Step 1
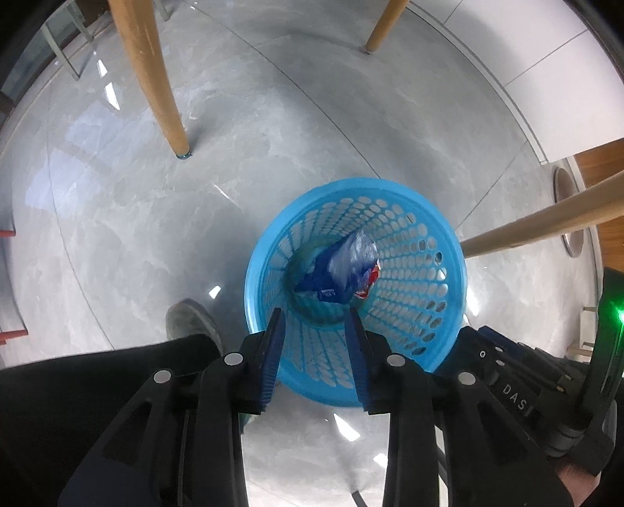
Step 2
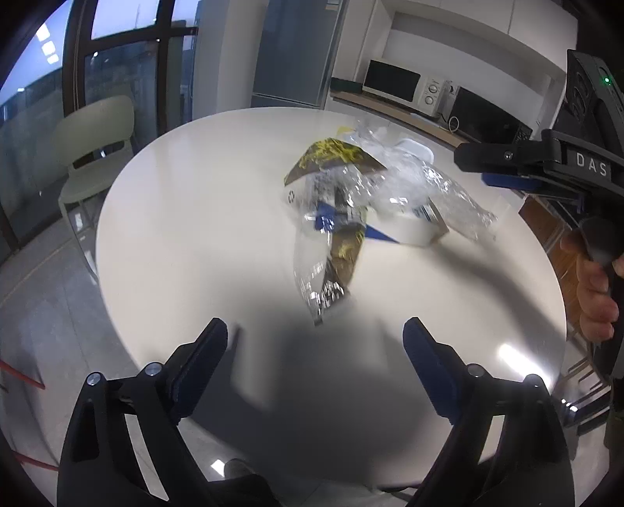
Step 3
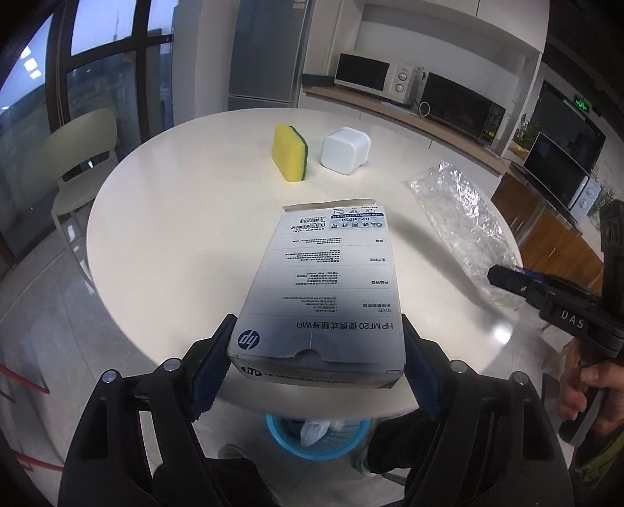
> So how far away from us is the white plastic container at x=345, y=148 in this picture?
About 32.7 cm
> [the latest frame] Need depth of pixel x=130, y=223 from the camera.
About 21.5 cm
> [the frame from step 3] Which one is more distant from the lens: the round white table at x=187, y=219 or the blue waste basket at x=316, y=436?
The blue waste basket
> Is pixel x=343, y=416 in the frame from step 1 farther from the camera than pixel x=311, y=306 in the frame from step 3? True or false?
True
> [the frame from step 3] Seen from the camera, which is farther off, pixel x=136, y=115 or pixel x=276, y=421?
Pixel x=136, y=115
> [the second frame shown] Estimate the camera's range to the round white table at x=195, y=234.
About 17.9 cm
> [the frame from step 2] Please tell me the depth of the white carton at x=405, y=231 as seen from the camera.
About 21.0 cm
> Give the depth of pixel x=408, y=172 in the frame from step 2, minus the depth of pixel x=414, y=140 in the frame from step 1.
-34.9 cm
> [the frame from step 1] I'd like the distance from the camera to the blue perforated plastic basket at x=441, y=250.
About 29.0 cm
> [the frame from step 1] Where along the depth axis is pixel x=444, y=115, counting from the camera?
About 57.3 cm
